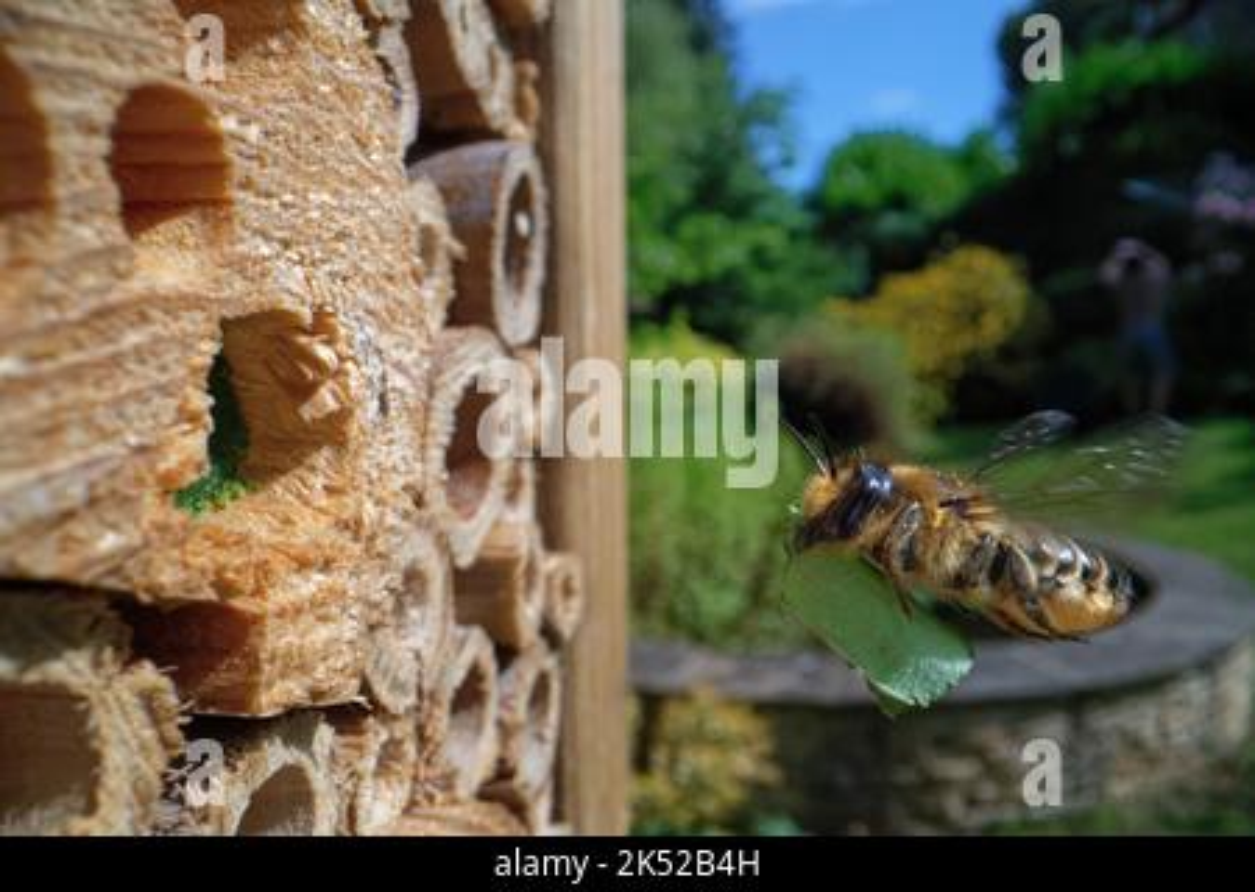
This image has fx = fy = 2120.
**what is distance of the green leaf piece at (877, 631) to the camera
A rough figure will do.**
Around 9 cm.

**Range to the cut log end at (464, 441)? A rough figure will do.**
Around 11 cm.

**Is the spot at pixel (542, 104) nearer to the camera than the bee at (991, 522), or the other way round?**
The bee at (991, 522).

